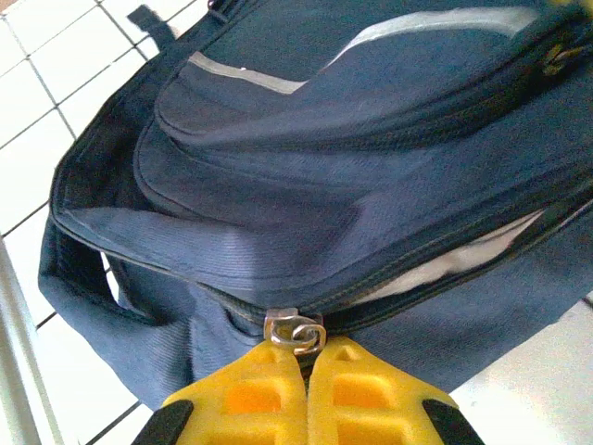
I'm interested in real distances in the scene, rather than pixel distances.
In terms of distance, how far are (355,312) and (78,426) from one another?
0.244 m

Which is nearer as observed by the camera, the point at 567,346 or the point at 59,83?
the point at 567,346

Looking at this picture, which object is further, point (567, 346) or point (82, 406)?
point (82, 406)

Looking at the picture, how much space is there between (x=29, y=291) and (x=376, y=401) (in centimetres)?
32.1

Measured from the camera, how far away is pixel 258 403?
0.237 ft

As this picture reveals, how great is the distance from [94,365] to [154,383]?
15.2cm

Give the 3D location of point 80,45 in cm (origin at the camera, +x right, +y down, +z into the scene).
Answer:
(-23.5, -19.7, 39.5)

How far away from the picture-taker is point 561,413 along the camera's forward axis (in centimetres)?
18.9

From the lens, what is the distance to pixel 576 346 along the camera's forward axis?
198 mm

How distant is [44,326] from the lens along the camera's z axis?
278mm

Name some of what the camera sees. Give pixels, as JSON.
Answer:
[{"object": "bag", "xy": [370, 112]}]

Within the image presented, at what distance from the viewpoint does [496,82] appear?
0.336 feet

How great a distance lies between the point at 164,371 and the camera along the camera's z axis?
0.445 feet

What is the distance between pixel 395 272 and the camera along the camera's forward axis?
0.088 metres

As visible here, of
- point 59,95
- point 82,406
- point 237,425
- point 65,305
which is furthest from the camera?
point 59,95

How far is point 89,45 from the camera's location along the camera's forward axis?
1.282ft

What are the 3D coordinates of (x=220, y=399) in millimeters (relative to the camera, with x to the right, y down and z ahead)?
(-13, 31, 65)
